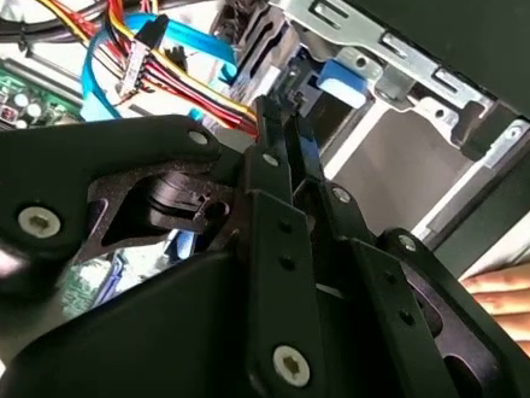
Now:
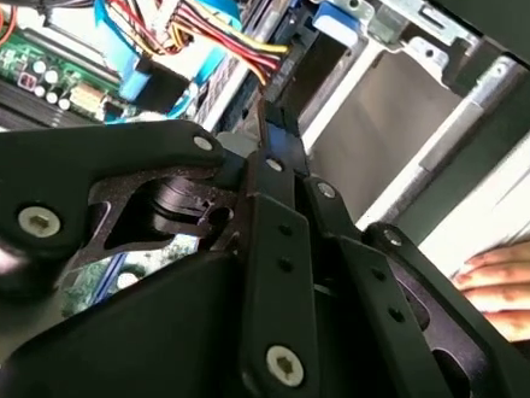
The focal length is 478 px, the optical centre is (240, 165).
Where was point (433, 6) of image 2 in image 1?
[446, 70]
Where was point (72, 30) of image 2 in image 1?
[57, 61]
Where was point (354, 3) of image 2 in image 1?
[361, 62]
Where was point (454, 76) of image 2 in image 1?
[465, 136]
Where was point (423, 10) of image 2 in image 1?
[436, 73]
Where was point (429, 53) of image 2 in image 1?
[439, 113]
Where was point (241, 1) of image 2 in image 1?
[235, 41]
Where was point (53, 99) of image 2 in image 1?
hidden
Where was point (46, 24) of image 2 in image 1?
[28, 55]
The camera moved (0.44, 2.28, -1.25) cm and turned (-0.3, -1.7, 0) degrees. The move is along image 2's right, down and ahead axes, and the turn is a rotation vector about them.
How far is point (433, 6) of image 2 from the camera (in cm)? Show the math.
Same point in image 1: (446, 70)
Lens distortion: small
Without the rotation = (446, 70) rotated by (0.3, 1.7, 0) degrees = (463, 66)
Parallax in y = 66 − 6 = 60 px
Pixels from centre = 66 − 165 = -99 px
Depth = (focal length × move down − pixels from centre × move ahead) ÷ parallax = (478 × 2.28 − (-99) × (-1.25)) ÷ 60 = (1089.84 − 123.75) ÷ 60 = 966.09 ÷ 60 = 16.1 cm
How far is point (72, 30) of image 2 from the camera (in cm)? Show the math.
Same point in image 1: (57, 61)
Lens distortion: small
Without the rotation = (57, 61) rotated by (0.3, 1.7, 0) degrees = (73, 60)
Parallax in y = 60 − 30 = 30 px
Pixels from centre = 60 − 165 = -105 px
Depth = (focal length × move down − pixels from centre × move ahead) ÷ parallax = (478 × 2.28 − (-105) × (-1.25)) ÷ 30 = (1089.84 − 131.25) ÷ 30 = 958.59 ÷ 30 = 32.0 cm
